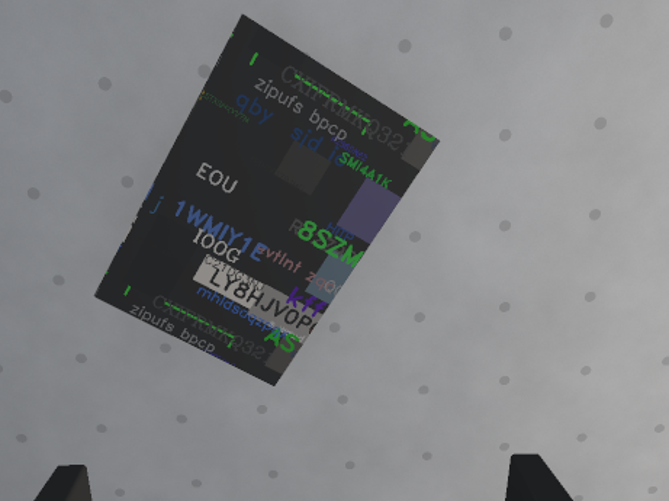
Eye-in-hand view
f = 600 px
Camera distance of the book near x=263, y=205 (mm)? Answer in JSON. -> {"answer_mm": 336}
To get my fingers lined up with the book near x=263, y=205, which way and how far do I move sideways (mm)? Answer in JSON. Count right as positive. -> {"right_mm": -18}
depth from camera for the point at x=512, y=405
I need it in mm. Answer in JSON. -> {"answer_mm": 409}
